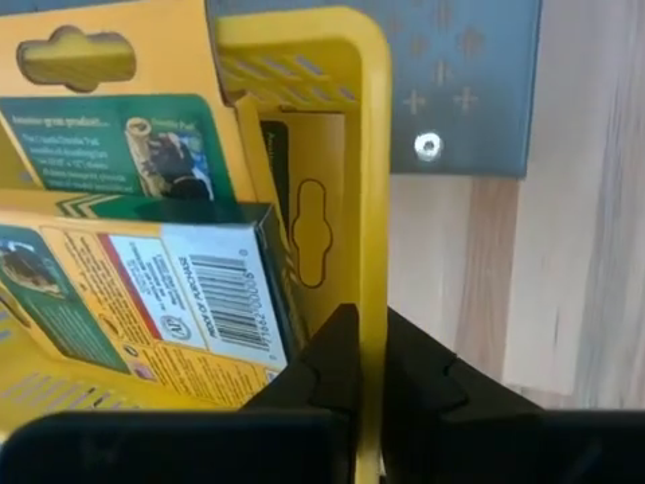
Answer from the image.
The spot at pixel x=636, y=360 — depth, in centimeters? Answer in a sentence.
The camera is separated from the spot at pixel x=636, y=360 by 26.2 cm.
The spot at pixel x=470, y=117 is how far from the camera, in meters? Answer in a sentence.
The spot at pixel x=470, y=117 sits 0.131 m from the camera.
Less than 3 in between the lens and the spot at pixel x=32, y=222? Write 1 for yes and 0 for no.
0
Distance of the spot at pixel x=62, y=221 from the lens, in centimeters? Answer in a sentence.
Relative to the camera, the spot at pixel x=62, y=221 sits at a depth of 11.1 cm.
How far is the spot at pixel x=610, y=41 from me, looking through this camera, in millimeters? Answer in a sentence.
The spot at pixel x=610, y=41 appears at a camera distance of 235 mm.
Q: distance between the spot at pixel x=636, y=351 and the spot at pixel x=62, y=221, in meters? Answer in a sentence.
The spot at pixel x=62, y=221 lies at a distance from the spot at pixel x=636, y=351 of about 0.308 m.
